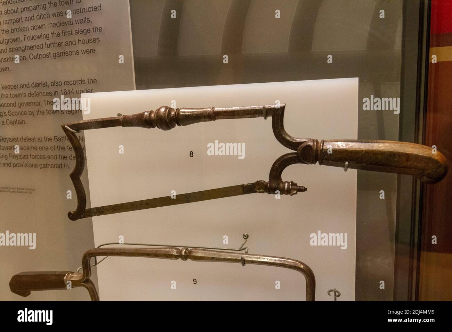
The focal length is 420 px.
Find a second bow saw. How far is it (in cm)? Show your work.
Pixel: (303, 152)
Edges: (75, 152), (446, 160)
Apparent size = √((446 − 75)² + (160 − 152)²) = 371 px
Real size ≈ 43.5 cm
Depth = focal length × real size / apparent size = 420 × 43.5 / 371 = 49.2 cm
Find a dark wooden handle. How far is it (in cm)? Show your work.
Pixel: (378, 157)
Edges: (299, 149), (447, 165)
Apparent size = √((447 − 299)² + (165 − 149)²) = 149 px
Real size ≈ 15.9 cm
Depth = focal length × real size / apparent size = 420 × 15.9 / 149 = 44.8 cm
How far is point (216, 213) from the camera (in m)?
0.573
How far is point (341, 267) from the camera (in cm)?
54.6
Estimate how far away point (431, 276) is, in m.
0.539
